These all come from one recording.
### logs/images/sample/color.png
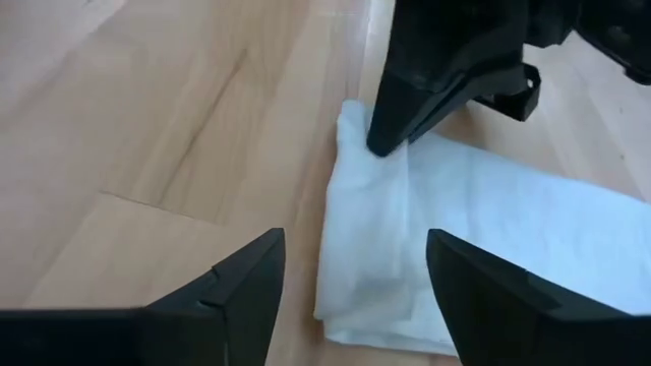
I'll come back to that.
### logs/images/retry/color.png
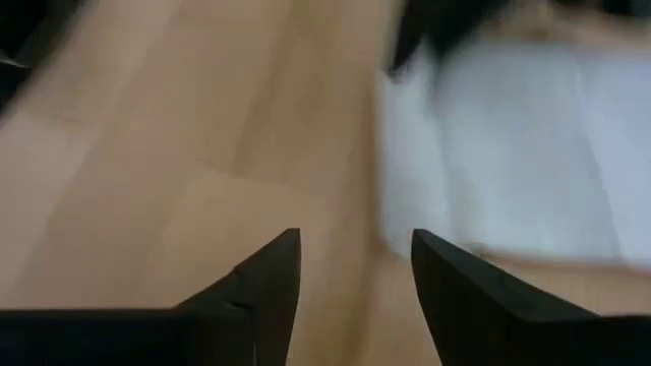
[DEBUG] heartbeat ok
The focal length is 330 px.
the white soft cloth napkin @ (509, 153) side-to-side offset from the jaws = right: 78 mm
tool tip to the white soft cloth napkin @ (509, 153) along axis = 60 mm
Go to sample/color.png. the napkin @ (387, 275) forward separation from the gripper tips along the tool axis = 19 mm
